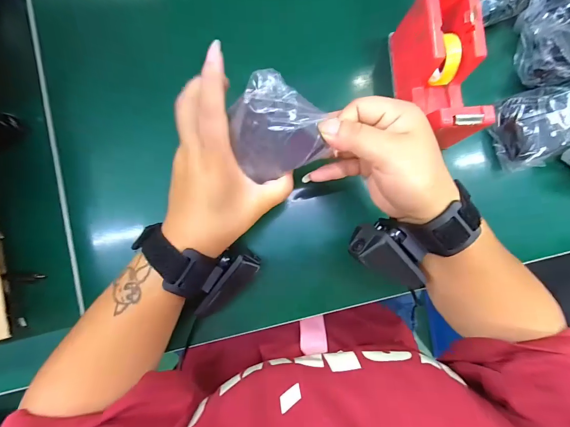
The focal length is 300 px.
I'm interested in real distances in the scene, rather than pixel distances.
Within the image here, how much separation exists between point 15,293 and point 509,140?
50.7cm

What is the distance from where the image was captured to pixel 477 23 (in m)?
0.242

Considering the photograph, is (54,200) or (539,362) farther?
(54,200)

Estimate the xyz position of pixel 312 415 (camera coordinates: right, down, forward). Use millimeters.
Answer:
(18, 133, 197)

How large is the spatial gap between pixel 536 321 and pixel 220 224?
0.922 feet

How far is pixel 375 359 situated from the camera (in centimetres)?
24.9

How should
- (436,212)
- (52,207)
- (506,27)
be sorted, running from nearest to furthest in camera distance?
(436,212), (52,207), (506,27)

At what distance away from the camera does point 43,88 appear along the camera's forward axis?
299mm

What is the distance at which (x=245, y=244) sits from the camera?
0.306 meters

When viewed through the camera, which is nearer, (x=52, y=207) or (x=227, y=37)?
(x=52, y=207)

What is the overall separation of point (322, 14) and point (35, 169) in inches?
14.25

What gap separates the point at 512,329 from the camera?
10.10 inches

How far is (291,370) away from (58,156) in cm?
30.0

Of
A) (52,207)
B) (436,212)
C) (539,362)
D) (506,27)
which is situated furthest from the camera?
(506,27)

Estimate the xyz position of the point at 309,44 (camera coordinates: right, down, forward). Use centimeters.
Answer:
(3.2, -21.8, 37.5)

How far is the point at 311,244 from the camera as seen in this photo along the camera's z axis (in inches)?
12.90

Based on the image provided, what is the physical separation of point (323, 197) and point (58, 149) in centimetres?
27.5

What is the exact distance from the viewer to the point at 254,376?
231 millimetres

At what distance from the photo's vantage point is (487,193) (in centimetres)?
41.4

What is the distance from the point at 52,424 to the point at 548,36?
0.538 m

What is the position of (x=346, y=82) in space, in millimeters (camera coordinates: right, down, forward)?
(81, -173, 385)

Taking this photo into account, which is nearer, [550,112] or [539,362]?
[539,362]

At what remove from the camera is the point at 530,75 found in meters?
0.306
